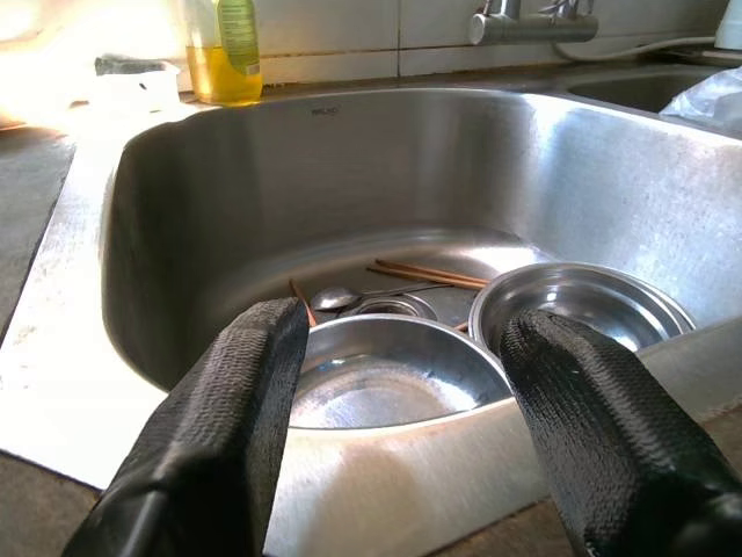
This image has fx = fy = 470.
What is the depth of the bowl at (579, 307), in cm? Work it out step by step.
Real span ~ 15.5 cm
Endpoints: (470, 310), (677, 305)
Apparent span = sqrt((677 - 470)**2 + (310 - 305)**2) = 207 px
Depth = focal length * real span / apparent span = 470 * 15.5 / 207 = 35.2 cm
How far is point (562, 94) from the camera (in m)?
0.516
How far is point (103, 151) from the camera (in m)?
0.329
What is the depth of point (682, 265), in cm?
41.6
